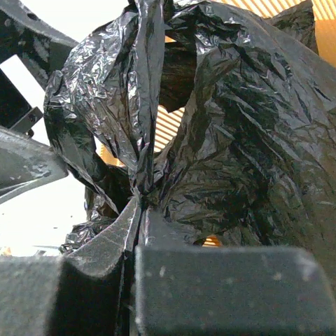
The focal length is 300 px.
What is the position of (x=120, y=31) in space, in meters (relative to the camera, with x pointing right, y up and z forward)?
(-0.021, 0.062, 0.135)

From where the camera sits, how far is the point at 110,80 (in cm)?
13.1

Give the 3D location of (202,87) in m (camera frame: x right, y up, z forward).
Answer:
(0.020, 0.047, 0.178)

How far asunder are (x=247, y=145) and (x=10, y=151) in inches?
5.54

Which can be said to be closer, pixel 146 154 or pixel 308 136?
pixel 146 154

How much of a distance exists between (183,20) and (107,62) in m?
0.059

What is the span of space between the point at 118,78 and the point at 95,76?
0.036 ft

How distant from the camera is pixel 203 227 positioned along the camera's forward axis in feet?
0.655

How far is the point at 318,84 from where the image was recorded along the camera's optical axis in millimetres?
192

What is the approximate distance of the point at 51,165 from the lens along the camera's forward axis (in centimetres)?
13.1

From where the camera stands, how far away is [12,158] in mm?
134

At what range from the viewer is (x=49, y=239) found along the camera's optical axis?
1.588ft

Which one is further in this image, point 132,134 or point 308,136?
point 308,136

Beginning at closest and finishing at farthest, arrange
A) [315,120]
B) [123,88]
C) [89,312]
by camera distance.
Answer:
[89,312], [123,88], [315,120]

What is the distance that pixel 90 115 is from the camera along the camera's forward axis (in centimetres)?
13.7

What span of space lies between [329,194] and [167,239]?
0.162 metres

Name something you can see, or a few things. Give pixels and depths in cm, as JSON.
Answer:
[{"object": "bag", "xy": [274, 139], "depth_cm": 19.8}]

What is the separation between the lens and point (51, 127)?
5.80 inches
